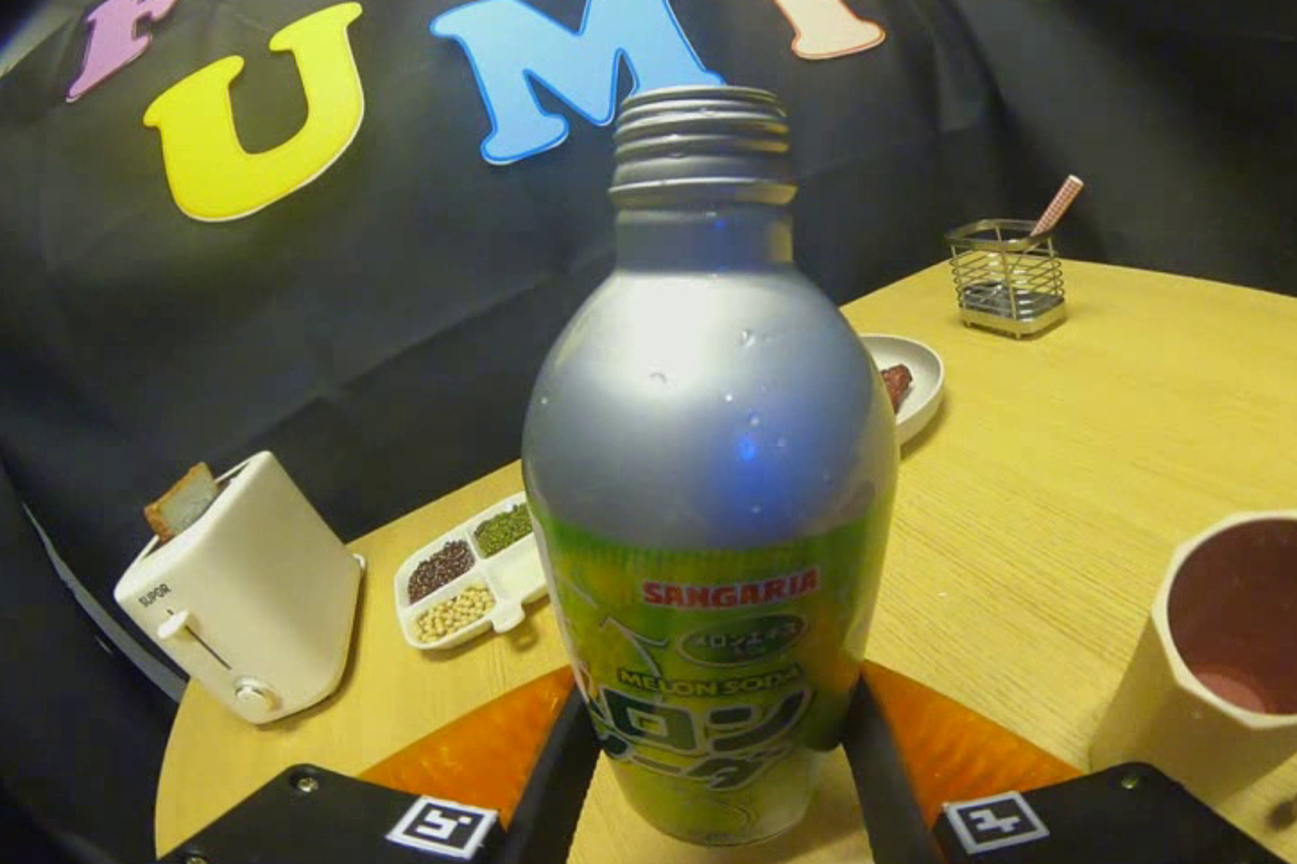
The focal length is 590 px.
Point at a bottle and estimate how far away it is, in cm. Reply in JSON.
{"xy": [710, 423], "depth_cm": 7.6}
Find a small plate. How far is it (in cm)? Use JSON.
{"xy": [909, 352], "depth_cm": 46.7}
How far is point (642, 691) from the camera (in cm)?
9.5
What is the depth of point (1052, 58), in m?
0.629
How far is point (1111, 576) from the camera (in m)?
0.232
